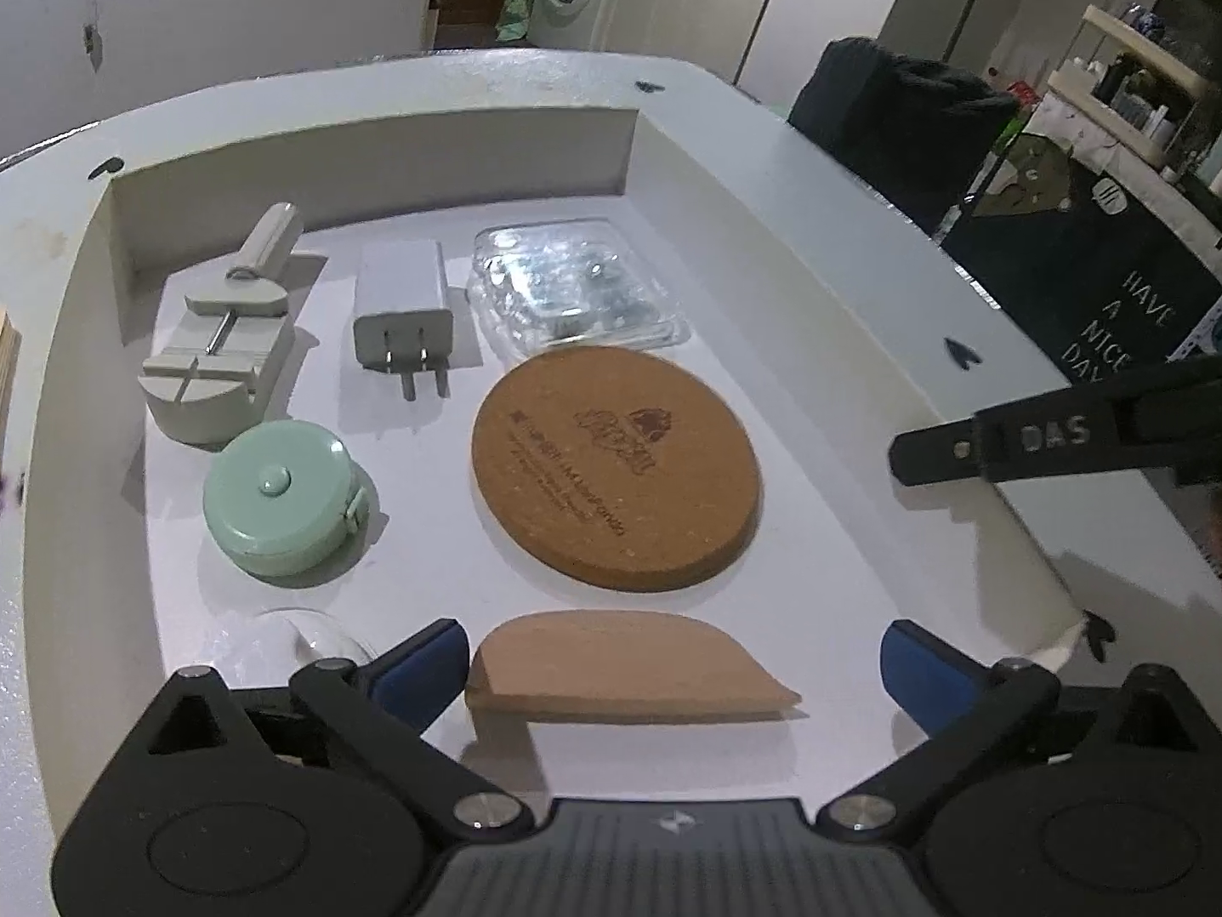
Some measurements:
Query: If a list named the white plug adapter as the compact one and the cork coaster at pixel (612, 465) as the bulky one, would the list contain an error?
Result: No
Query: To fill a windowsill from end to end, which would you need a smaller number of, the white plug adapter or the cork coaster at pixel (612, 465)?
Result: The cork coaster
